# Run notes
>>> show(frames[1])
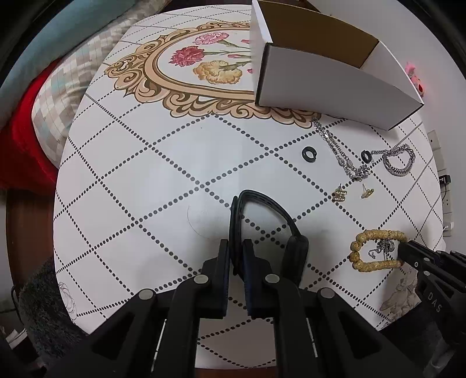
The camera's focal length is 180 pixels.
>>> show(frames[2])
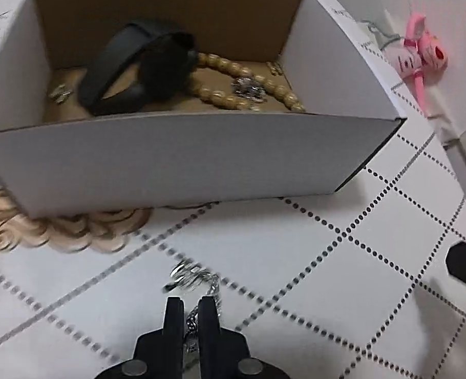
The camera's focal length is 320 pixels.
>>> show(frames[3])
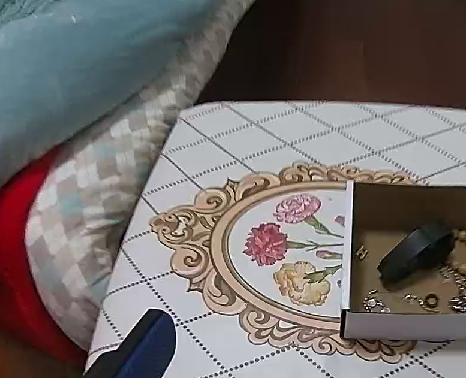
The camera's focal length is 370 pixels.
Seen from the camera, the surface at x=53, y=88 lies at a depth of 41.9 cm.
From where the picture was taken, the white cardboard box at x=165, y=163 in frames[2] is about 12.0 cm away.
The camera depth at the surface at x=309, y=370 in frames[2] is 13.1 cm.
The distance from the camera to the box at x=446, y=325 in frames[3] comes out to 22.4 cm.
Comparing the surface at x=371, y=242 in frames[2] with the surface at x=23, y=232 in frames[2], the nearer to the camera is the surface at x=23, y=232 in frames[2].
